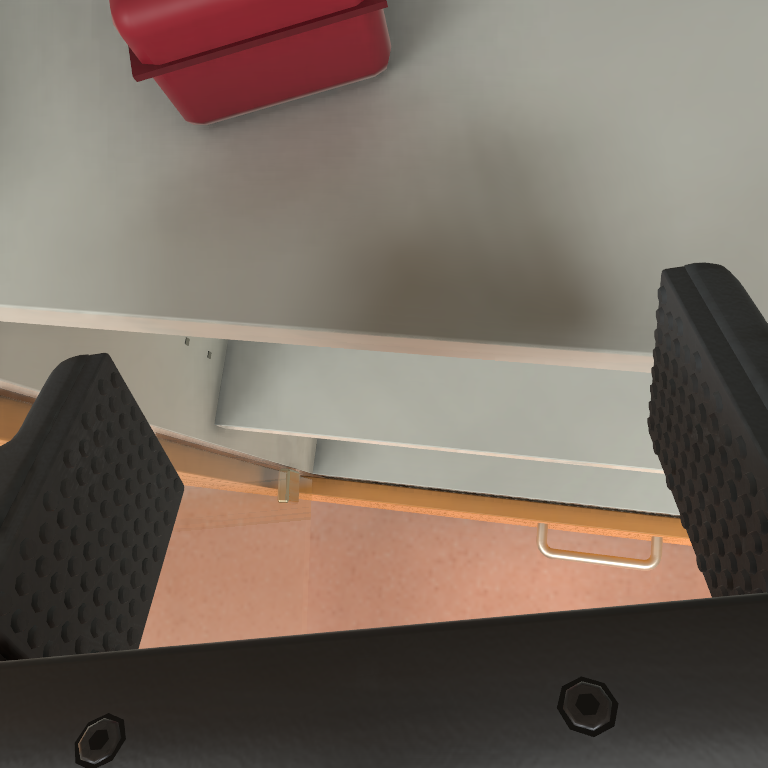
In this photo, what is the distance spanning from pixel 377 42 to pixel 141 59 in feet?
0.186

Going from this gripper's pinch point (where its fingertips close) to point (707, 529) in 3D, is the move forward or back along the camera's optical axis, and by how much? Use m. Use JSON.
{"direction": "back", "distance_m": 0.026}

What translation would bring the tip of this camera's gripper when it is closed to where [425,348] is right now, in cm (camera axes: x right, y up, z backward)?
(1.0, 1.1, -5.1)

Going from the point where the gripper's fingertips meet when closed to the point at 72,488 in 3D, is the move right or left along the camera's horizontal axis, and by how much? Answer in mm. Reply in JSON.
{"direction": "left", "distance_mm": 49}

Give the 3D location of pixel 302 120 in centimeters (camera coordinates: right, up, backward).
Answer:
(-2.2, 7.2, -19.1)

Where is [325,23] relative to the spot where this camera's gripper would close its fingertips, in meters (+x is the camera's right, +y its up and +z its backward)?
(-0.015, 0.085, -0.031)

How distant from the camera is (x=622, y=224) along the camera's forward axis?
17.1cm

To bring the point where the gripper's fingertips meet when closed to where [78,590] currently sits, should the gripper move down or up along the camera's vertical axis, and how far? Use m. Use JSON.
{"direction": "down", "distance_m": 0.030}

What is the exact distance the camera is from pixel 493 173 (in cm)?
17.9

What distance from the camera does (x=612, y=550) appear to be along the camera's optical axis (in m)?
1.353

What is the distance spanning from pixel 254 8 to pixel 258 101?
32 millimetres

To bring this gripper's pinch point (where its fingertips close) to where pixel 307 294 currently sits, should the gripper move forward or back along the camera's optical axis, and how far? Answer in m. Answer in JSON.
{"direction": "forward", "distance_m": 0.049}

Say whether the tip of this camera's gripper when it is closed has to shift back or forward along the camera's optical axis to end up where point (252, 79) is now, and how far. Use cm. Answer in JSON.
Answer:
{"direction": "forward", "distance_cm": 4.5}

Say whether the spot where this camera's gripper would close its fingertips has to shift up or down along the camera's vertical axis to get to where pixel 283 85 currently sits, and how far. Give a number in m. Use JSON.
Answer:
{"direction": "up", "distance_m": 0.079}

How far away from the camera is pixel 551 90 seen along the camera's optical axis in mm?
181

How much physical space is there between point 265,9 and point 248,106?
33 millimetres

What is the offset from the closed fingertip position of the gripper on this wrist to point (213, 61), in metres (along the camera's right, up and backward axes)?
(-0.042, 0.079, -0.037)

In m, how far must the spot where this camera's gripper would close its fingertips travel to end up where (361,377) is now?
0.308

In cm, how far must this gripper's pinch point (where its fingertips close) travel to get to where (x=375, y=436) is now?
30.0

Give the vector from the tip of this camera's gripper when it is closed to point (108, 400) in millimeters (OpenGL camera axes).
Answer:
(-49, -1, 8)
